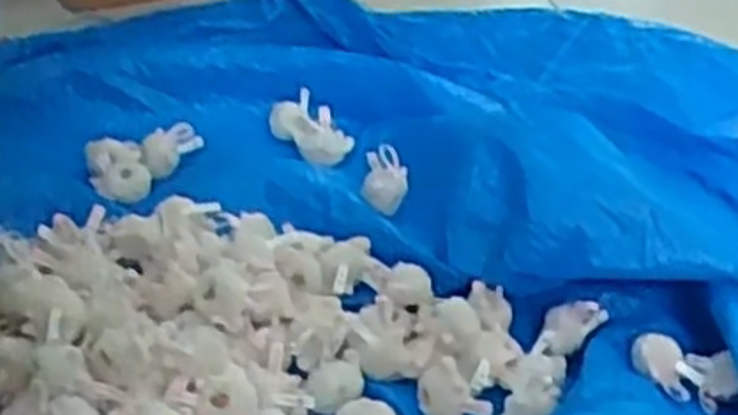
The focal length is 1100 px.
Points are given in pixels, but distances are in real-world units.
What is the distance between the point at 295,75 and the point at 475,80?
0.743ft

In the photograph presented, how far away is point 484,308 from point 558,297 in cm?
9.6

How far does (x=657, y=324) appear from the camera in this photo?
1.157 meters

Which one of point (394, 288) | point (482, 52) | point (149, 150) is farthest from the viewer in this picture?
point (482, 52)

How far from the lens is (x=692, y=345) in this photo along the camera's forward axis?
115.6cm

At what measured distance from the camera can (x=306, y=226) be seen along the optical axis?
46.94 inches

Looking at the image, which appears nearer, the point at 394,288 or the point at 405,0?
the point at 394,288

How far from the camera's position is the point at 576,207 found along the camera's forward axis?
3.584ft

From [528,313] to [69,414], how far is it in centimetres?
46.7

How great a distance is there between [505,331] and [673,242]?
18.7cm

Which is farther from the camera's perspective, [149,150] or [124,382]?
[149,150]

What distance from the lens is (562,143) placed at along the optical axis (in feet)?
3.785

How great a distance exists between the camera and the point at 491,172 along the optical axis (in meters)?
1.128

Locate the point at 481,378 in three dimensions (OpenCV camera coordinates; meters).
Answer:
(0.106, 0.162, 1.034)

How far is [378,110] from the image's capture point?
138.2 cm

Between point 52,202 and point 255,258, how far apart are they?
238 millimetres

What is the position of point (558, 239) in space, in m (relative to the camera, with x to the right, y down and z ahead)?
(0.189, 0.032, 1.083)

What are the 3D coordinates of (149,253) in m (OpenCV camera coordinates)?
(-0.221, 0.047, 1.124)

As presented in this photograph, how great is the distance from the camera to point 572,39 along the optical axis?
1.509 metres

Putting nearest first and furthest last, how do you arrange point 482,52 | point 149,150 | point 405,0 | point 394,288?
point 394,288 < point 149,150 < point 482,52 < point 405,0

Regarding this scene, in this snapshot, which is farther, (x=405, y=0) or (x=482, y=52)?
(x=405, y=0)

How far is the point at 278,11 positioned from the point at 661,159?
0.594 metres

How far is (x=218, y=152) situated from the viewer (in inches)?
52.06
